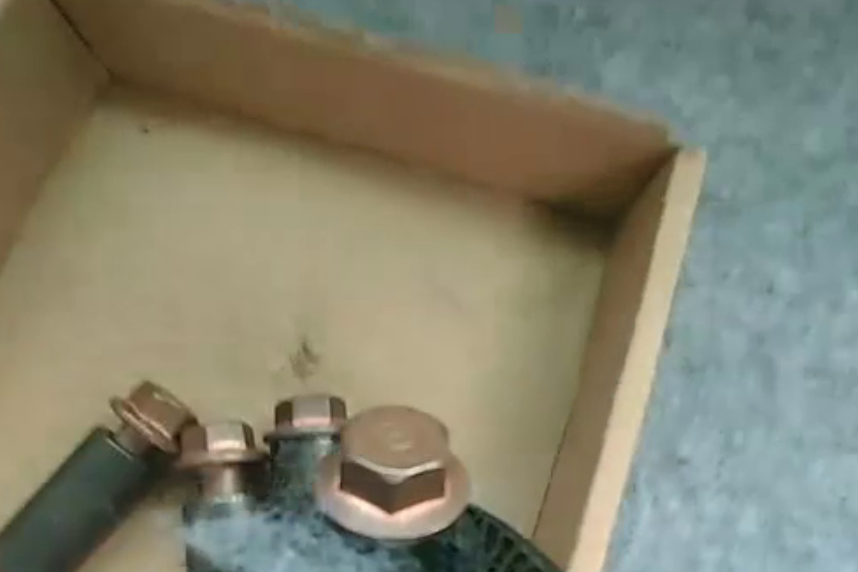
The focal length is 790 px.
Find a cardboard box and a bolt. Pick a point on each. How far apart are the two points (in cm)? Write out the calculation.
Cardboard box: at (237, 204), depth: about 20.8 cm
Bolt: at (393, 485), depth: about 10.5 cm
Difference across the image: about 7.5 cm
Depth difference = 20.8 - 10.5 = 10.3 cm
Straight-line distance = sqrt(difference across the image^2 + depth difference^2) = sqrt(7.5^2 + 10.3^2) = 12.7 cm
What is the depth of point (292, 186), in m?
0.209
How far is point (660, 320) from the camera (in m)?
0.163
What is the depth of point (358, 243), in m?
0.205
